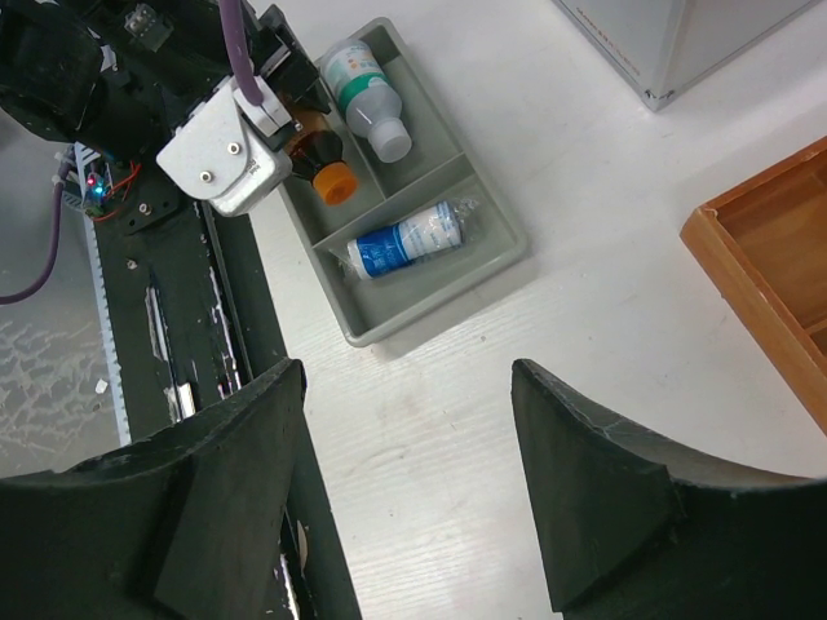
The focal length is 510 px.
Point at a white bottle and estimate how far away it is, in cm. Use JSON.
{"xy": [368, 103], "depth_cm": 37.7}
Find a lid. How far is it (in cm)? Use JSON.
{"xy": [334, 181], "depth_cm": 35.3}
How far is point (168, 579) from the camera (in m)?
0.068
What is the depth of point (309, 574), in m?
0.377
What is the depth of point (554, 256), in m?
0.357
